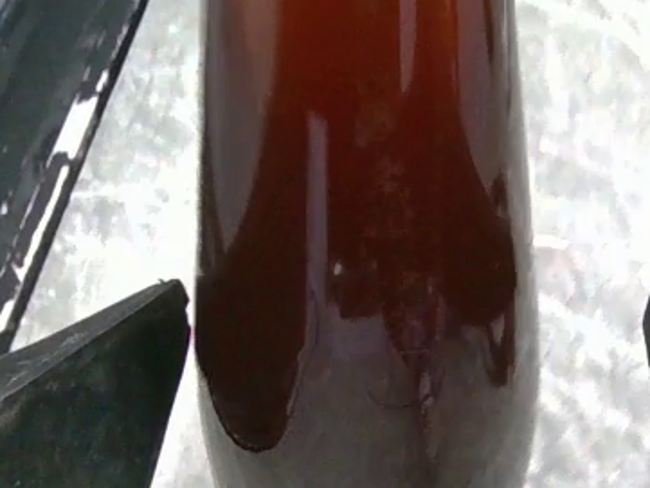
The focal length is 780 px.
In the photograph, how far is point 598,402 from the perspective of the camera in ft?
0.995

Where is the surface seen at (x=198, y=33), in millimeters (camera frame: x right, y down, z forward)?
(-62, -107, 405)

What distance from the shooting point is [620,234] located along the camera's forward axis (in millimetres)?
334

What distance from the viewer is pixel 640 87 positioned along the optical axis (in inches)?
14.42

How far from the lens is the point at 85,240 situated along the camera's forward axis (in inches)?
13.81

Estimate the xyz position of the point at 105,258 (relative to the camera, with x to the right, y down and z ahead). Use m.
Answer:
(-0.090, 0.006, 0.346)

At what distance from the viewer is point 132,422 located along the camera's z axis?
13.1cm

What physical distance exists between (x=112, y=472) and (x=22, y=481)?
2.5 cm

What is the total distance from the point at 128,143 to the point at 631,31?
254mm

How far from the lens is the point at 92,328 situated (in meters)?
0.125

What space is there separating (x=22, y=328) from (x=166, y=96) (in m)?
0.122

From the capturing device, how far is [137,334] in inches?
5.22

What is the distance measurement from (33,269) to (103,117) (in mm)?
78

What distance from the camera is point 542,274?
328mm

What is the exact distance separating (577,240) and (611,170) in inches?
1.64

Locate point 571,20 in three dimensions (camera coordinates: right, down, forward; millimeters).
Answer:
(127, -116, 386)

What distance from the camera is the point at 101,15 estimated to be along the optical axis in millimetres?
402
